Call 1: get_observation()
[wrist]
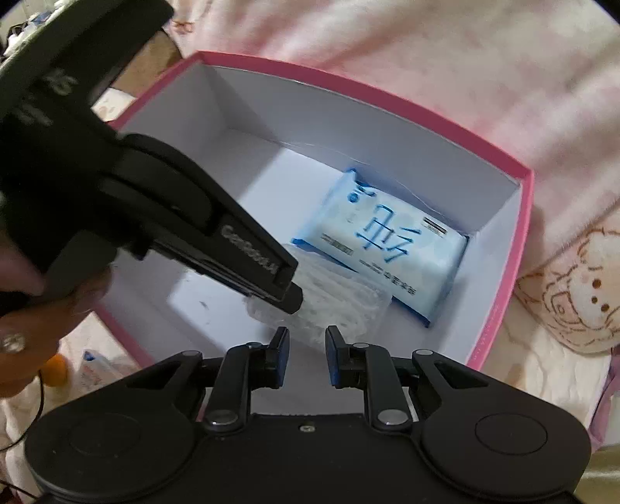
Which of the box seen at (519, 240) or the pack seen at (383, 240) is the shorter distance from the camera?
box
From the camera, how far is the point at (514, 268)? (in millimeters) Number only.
112
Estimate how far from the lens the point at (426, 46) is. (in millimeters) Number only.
129
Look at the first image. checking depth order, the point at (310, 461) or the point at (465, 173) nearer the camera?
point at (310, 461)
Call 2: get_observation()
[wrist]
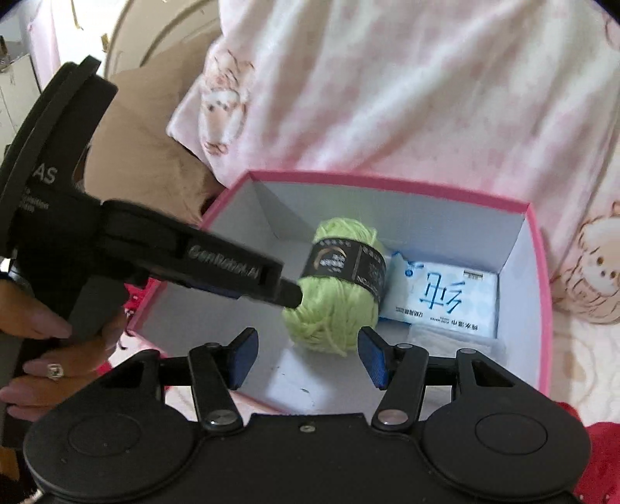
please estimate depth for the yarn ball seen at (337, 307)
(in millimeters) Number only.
217
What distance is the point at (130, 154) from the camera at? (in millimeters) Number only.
454
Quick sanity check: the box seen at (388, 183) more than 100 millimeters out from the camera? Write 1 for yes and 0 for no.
1
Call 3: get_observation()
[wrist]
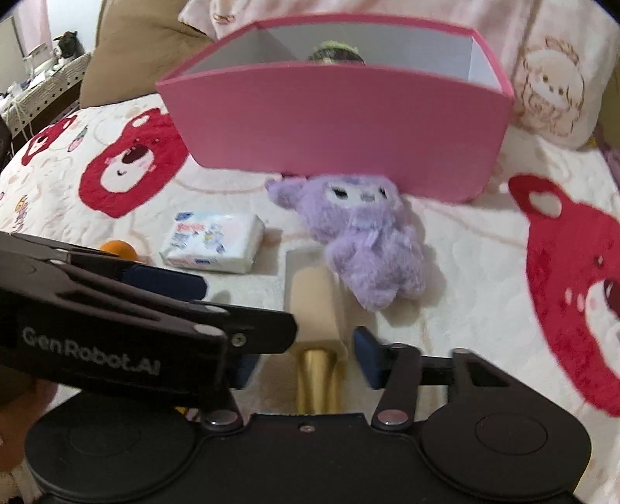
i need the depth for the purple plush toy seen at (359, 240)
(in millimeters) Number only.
161
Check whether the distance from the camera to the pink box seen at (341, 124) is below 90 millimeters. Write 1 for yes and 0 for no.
0
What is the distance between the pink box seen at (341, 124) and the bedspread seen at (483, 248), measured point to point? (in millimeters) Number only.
135
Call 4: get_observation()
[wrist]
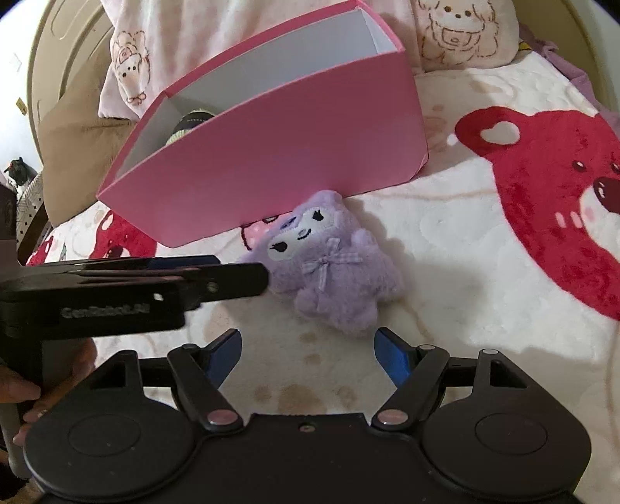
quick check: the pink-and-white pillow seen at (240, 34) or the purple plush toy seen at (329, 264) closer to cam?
purple plush toy
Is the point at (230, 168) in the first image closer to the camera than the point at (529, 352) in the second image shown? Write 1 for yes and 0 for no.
0
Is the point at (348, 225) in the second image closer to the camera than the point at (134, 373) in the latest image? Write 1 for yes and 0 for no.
0
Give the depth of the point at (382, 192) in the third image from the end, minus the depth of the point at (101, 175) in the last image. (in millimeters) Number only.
-204
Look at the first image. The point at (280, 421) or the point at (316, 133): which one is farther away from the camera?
point at (316, 133)
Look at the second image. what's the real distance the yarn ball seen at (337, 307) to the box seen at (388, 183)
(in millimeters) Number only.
114
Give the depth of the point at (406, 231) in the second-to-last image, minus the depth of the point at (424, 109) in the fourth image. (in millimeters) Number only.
-64
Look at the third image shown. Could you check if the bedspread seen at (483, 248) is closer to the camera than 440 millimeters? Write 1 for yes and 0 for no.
1
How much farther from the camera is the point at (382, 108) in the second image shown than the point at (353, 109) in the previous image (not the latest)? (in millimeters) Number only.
64
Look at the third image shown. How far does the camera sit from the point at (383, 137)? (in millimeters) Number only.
183
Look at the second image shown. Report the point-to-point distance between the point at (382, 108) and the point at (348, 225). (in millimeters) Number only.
118
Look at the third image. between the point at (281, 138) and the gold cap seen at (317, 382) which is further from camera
point at (281, 138)
